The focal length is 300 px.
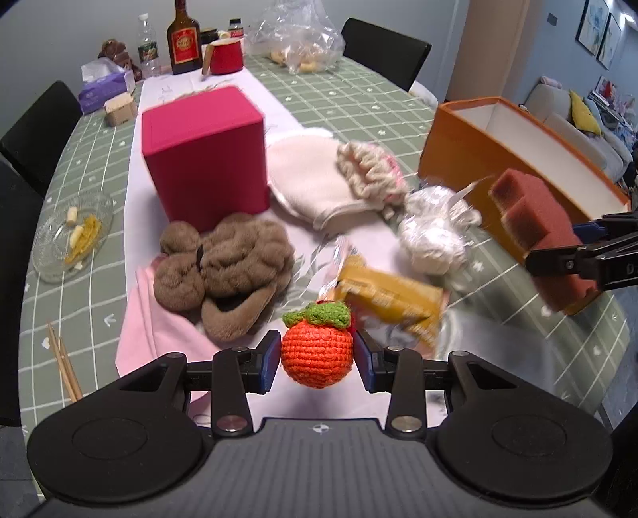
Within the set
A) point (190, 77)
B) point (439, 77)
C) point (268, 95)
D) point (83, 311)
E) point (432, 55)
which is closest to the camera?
point (83, 311)

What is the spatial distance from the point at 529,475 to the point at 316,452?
0.044m

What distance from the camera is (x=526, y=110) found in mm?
1818

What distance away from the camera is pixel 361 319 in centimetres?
23.6

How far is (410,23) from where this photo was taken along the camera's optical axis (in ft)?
3.196

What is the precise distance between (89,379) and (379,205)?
36.3 cm

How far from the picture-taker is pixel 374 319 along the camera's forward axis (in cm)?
23.2

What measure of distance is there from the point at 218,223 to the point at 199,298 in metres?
0.111

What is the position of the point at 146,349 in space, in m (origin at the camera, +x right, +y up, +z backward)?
(-0.160, -0.076, -0.233)

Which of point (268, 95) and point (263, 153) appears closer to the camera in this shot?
point (263, 153)

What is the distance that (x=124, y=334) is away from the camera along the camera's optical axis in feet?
0.768

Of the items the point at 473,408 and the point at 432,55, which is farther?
the point at 432,55

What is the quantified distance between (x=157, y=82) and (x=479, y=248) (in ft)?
2.908

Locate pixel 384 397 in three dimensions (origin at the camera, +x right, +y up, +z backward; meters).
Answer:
(0.053, -0.108, -0.226)

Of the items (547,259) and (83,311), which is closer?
(547,259)

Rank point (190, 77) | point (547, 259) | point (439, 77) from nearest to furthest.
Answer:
point (547, 259)
point (190, 77)
point (439, 77)

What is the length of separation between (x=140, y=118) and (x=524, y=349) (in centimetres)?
77.0

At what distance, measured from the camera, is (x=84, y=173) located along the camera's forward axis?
38.4 cm

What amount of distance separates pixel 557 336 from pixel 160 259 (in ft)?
1.438

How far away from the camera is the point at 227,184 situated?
28.5 cm

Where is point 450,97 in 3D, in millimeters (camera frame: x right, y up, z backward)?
(1276, 1671, -2391)

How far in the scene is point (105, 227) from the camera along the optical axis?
30.6 centimetres

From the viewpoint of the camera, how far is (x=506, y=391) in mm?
65
